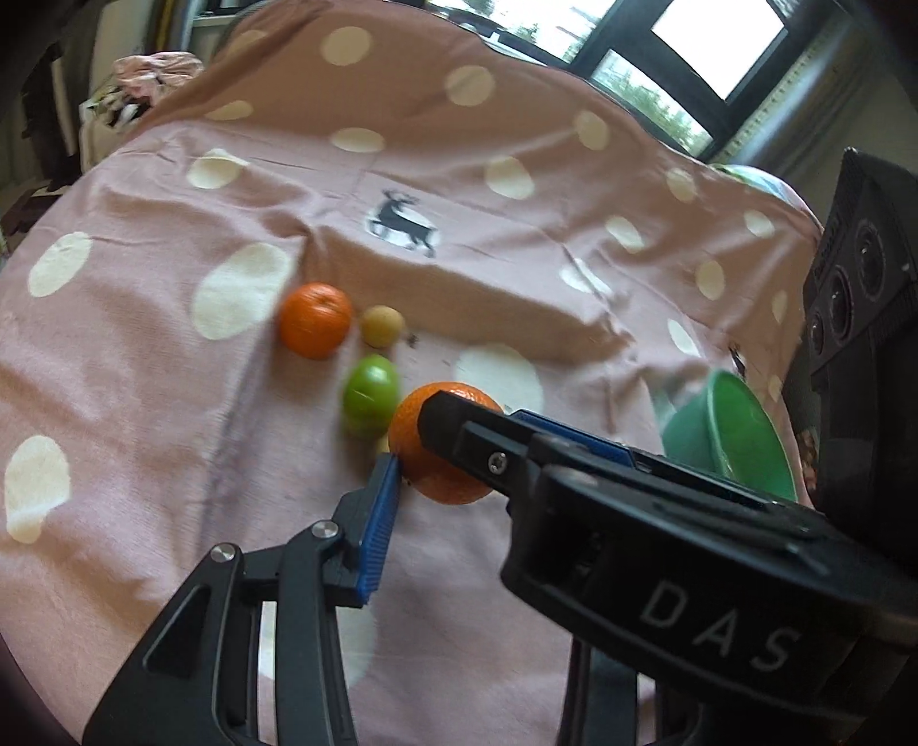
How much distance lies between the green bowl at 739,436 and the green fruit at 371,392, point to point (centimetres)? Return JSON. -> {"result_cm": 37.8}
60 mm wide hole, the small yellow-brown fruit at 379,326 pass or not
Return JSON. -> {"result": true}
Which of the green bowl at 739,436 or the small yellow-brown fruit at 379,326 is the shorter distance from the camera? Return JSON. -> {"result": "small yellow-brown fruit"}
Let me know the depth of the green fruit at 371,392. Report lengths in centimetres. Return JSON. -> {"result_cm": 16.7}
